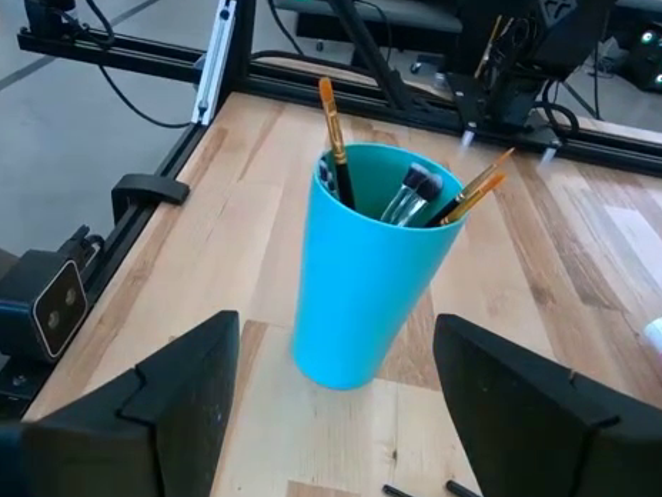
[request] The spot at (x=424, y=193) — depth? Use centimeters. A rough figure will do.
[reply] Around 25 cm.
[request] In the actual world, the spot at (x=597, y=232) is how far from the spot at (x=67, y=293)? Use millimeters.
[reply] Roughly 492 mm.
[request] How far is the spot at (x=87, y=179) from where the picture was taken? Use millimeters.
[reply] Depth: 1745 mm.
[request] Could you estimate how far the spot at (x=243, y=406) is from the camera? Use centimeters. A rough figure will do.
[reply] That's 26 cm.
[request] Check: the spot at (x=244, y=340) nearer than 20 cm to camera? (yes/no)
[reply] no
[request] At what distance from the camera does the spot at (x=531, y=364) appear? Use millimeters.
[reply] That's 80 mm.
